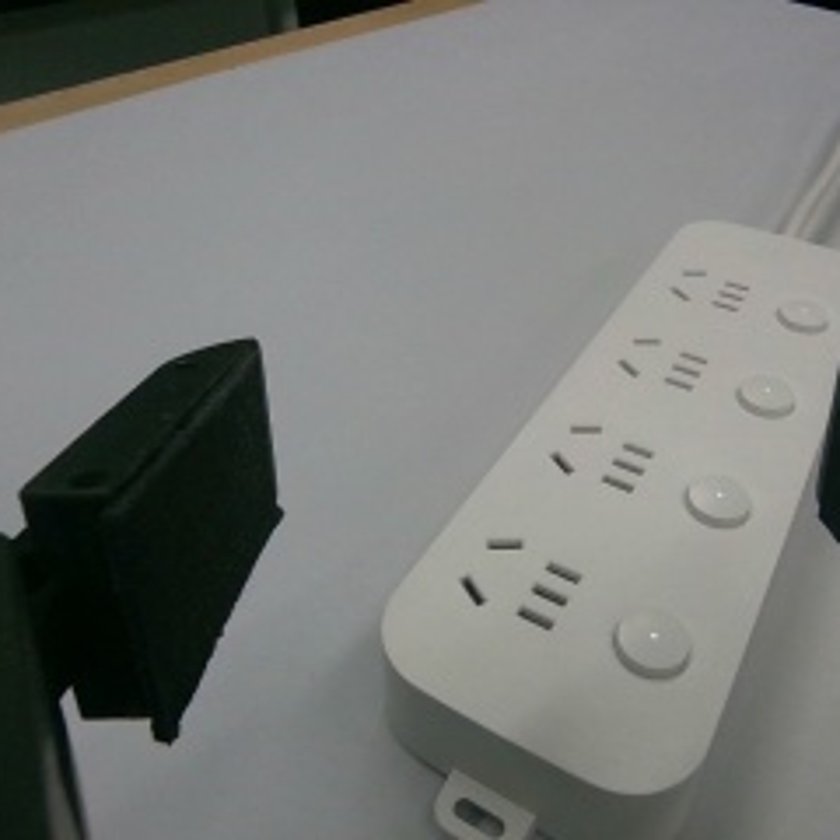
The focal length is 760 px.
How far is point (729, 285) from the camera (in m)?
0.245
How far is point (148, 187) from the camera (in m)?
0.365
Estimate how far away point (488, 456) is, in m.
0.231
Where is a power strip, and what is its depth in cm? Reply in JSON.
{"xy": [631, 526], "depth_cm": 17.3}
